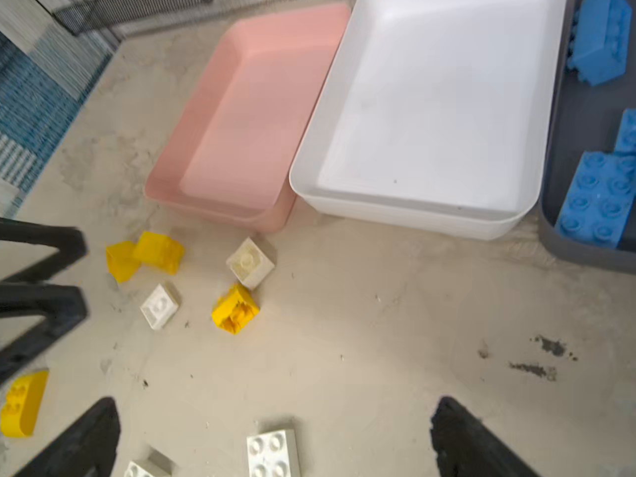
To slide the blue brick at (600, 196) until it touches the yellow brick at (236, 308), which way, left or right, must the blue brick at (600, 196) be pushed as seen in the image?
left
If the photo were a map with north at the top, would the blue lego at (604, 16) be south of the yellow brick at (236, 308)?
no
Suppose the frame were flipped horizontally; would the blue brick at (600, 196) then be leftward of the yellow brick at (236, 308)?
yes
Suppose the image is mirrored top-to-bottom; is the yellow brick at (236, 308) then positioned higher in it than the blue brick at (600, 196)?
yes
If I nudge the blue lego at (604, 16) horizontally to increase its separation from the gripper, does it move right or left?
right
